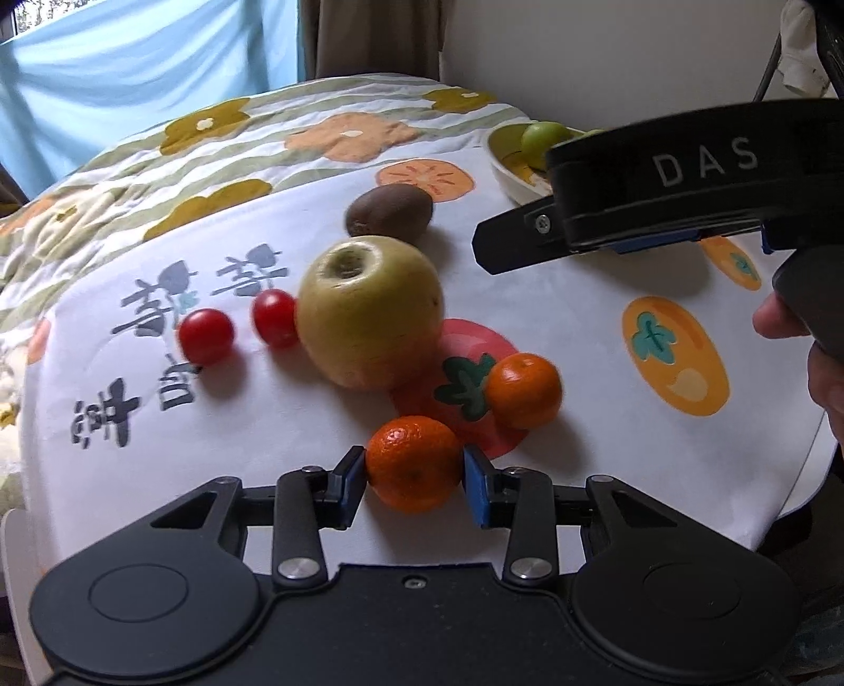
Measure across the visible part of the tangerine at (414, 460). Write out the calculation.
Physical span ~ 3.5 cm
Edge pixels: (414, 416), (414, 513)
Apparent span = 513 - 416 = 97 px
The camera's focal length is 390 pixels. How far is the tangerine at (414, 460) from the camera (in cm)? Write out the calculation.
Distance from the camera = focal length * physical span / apparent span = 390 * 3.5 / 97 = 14.1 cm
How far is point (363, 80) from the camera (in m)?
0.99
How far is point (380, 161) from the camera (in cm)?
70.2
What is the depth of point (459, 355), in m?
0.21
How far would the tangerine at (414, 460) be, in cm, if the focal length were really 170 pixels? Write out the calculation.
Distance from the camera = focal length * physical span / apparent span = 170 * 3.5 / 97 = 6.1 cm
